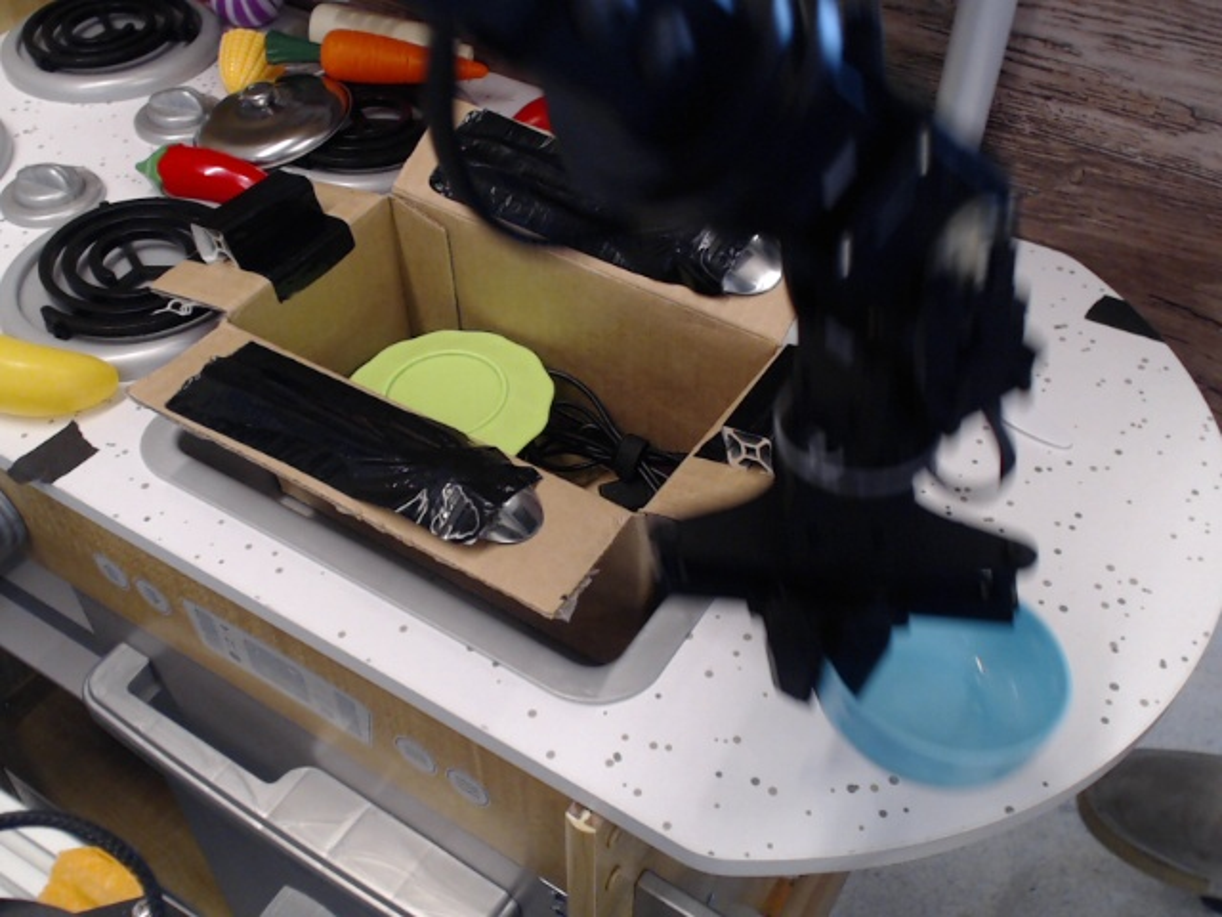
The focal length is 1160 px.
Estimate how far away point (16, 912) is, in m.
0.260
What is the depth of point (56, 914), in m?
0.260
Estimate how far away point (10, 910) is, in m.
0.261
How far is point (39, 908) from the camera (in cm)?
26.1
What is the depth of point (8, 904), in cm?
26.2
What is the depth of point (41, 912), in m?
0.260
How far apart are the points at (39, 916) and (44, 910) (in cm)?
0.2
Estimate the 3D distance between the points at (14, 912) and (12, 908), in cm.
0.1
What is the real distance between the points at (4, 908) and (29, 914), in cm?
0.6
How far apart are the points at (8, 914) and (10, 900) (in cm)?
0.3
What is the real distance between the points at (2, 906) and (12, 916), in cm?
0.4
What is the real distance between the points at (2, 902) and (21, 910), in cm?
0.5
